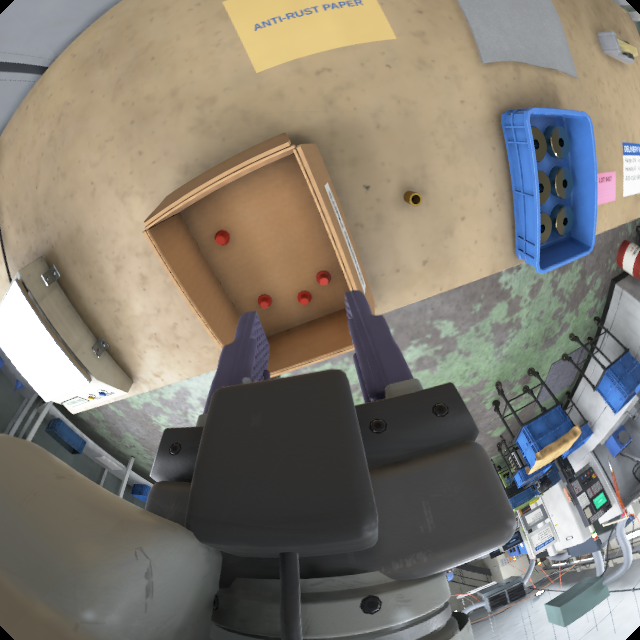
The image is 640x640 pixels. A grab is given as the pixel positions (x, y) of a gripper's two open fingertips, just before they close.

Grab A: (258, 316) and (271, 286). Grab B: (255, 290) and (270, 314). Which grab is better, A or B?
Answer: B

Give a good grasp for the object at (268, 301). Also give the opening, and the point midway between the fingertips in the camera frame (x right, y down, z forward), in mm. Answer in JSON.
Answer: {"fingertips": [[253, 291], [277, 311]], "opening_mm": 52, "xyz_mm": [-86, -29, 415]}

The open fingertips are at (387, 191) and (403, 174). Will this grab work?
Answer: No

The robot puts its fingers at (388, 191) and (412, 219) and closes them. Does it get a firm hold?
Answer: No

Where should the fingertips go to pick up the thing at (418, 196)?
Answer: [[406, 210], [414, 185]]

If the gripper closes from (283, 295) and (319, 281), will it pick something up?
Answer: No

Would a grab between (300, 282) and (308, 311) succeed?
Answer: No

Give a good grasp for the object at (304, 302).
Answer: [[292, 302], [317, 291]]

